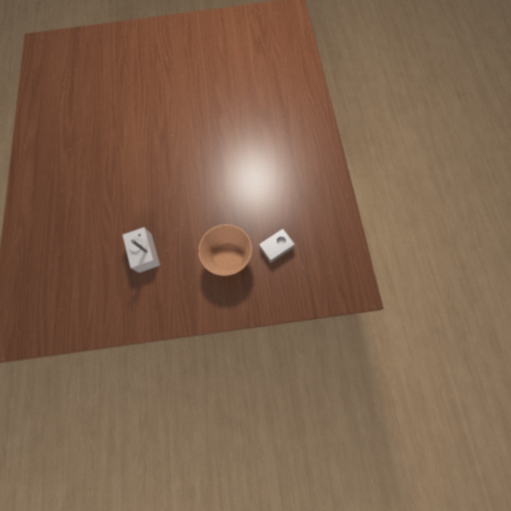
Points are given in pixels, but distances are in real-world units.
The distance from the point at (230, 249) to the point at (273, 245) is 10 centimeters.
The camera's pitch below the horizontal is 73°.
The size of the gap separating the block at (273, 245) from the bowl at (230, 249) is 3 centimeters.
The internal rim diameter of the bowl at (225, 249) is 11 centimeters.
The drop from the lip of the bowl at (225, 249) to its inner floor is 5 centimeters.
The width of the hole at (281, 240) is 2 centimeters.
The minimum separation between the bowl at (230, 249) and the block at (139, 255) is 10 centimeters.
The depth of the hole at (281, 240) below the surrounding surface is 1 centimeter.
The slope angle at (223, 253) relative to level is 0°.
